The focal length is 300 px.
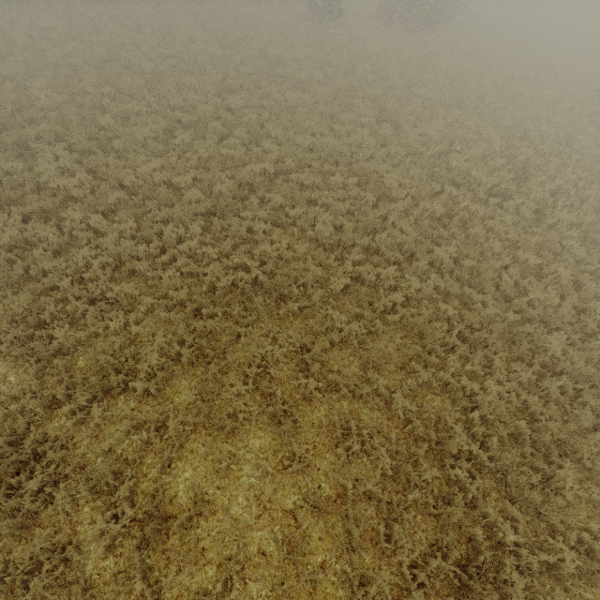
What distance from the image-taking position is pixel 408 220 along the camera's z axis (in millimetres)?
10031

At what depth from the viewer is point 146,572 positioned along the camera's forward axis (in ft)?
15.0

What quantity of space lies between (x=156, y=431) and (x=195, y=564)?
2.21 meters

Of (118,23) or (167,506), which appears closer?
(167,506)

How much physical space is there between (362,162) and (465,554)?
39.0 ft

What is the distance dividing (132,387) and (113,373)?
1.55ft

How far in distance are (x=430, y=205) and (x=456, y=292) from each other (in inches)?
137

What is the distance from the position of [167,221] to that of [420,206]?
8.09 meters

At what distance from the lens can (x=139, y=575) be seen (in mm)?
4383

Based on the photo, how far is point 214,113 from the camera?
1324 centimetres

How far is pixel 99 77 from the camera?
46.4ft

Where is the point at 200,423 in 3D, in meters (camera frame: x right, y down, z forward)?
(-1.96, 2.42, 5.90)

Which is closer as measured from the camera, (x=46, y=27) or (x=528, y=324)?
(x=528, y=324)

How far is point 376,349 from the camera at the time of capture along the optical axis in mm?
7148

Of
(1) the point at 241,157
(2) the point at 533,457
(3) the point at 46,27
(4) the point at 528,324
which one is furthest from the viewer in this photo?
(3) the point at 46,27

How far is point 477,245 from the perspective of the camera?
9.53m

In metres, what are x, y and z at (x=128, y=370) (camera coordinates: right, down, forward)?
(-3.65, 1.51, 6.39)

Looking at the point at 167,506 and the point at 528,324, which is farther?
the point at 528,324

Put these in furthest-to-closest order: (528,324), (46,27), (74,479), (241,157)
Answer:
(46,27) > (241,157) > (528,324) > (74,479)

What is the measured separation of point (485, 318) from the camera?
7797 mm

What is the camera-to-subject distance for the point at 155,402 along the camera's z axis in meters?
6.05

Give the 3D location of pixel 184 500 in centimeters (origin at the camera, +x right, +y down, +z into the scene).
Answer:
(-199, 343, 514)
